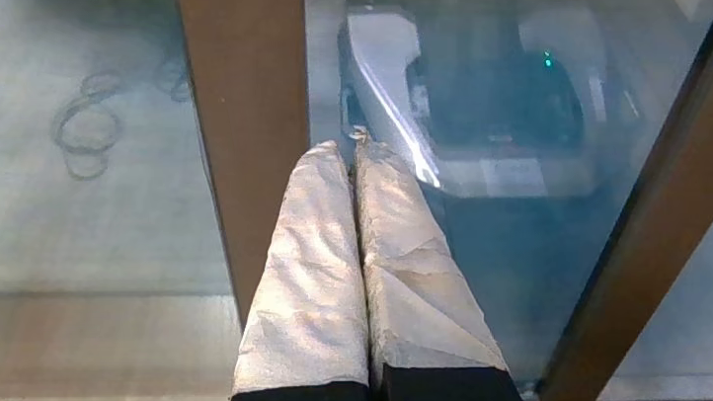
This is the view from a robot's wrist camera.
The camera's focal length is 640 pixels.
[request] How far away does the brown stile at pixel (x=240, y=33) sit from the point where this was shot, in cm? Number only.
[reply] 42.0
[request] What distance separates the spot at pixel (x=244, y=178) from the camera, in cm? Number only.
[reply] 52.7
[request] What depth does the camera see the spot at pixel (x=564, y=330) at, in cm? Number only.
[reply] 95.1
